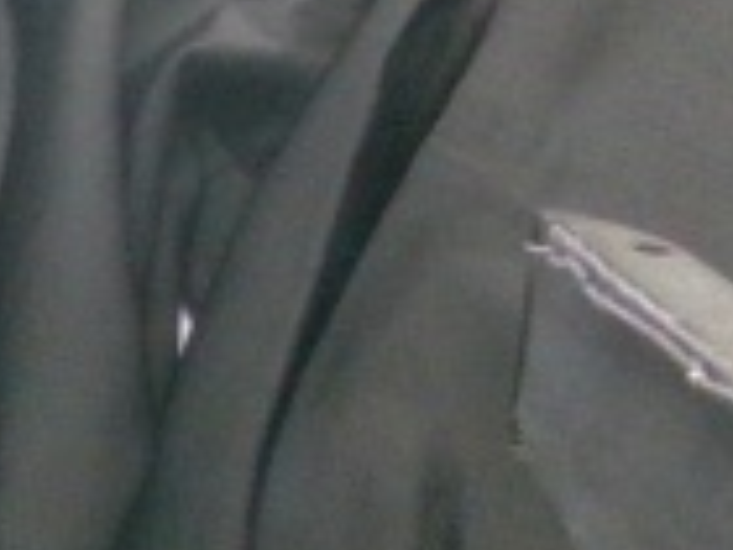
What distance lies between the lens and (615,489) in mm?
92

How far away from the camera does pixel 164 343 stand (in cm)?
17.3

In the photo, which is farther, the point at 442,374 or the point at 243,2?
the point at 243,2

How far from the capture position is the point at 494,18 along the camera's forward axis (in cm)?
22.1

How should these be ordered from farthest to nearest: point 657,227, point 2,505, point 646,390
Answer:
1. point 657,227
2. point 2,505
3. point 646,390

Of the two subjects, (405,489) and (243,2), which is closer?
(405,489)

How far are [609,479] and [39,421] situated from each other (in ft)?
0.312

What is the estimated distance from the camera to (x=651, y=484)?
3.45 inches

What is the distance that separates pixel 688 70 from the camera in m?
0.217

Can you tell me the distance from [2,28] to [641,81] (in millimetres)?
116

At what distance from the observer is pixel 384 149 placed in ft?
0.636

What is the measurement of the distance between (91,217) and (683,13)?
0.117 meters

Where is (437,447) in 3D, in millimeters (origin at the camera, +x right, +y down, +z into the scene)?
(9, 24, 168)

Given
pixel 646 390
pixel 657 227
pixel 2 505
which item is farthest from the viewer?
pixel 657 227

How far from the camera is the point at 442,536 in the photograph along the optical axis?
160 mm

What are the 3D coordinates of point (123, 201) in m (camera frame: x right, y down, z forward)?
(-0.040, -0.012, 0.186)

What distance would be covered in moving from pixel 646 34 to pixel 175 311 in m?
0.104

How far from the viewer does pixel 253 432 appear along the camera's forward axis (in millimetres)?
164

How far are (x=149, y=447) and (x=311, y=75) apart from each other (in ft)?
0.244

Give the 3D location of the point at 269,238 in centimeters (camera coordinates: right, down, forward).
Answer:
(-1.6, -0.6, 18.3)

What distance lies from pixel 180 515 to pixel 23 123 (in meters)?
0.078

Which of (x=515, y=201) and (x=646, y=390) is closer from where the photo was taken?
(x=646, y=390)

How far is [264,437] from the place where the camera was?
163 millimetres
